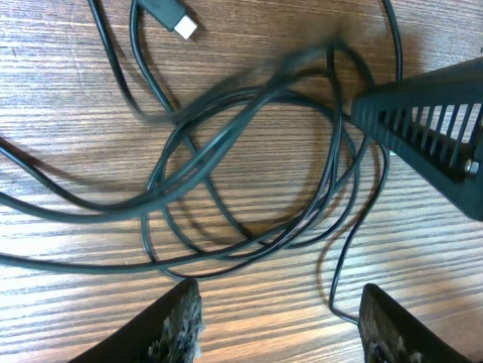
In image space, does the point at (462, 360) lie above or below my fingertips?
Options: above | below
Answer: below
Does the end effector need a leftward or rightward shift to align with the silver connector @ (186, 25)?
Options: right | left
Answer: left
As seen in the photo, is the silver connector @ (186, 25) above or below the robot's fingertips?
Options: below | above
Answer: above
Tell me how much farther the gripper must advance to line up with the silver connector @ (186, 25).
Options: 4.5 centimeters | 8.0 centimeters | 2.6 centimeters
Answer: 8.0 centimeters
